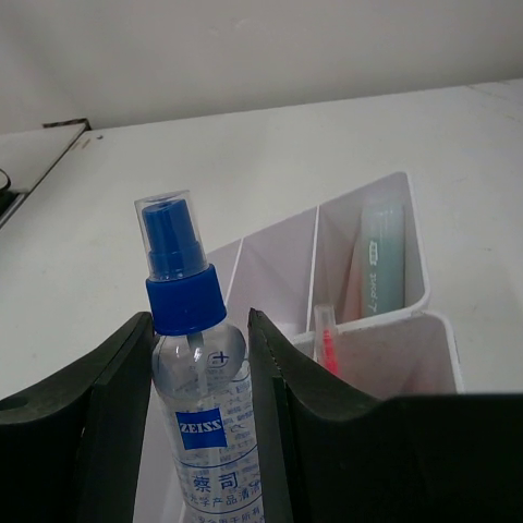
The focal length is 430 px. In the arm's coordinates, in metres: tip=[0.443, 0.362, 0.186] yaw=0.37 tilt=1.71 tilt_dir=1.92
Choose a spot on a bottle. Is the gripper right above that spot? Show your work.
Bottle: pixel (202, 381)
Where the gripper would land: (202, 320)
Offset right in the image ≈ 0.001 m
Offset up in the image ≈ -0.026 m
Image right, in the arm's axes = (cos(yaw), sin(yaw)) = (cos(0.37), sin(0.37)) = (0.932, 0.362)
Image up, in the arm's axes = (-sin(yaw), cos(yaw)) = (-0.362, 0.932)
Move = offset right * image right + offset up * image up = 0.001 * (0.932, 0.362) + (-0.026) * (-0.362, 0.932) = (0.010, -0.024) m
Goal = tip + move = (0.443, 0.362) + (0.010, -0.024) = (0.453, 0.338) m
Distance to move = sqrt(0.010^2 + (-0.024)^2) = 0.026 m
Lined up (within 0.02 m)? 0.026 >= 0.02, so no
